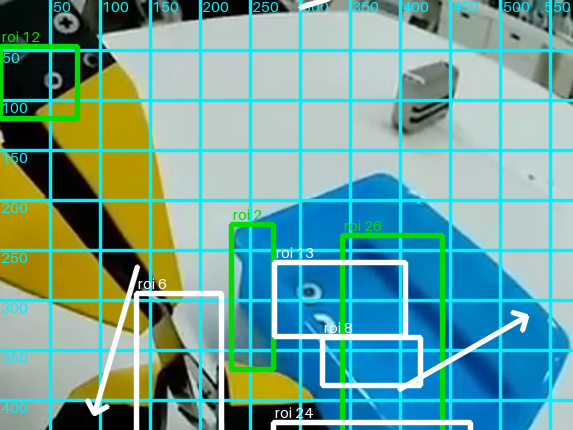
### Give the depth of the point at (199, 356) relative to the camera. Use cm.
approximately 19.1 centimetres

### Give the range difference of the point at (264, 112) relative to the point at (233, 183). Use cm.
approximately 10.7 centimetres

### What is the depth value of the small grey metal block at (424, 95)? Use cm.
approximately 39.6 centimetres

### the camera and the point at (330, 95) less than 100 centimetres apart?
yes

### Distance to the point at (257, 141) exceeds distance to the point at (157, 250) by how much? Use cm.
approximately 29.4 centimetres

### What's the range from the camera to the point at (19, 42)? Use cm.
approximately 5.3 centimetres

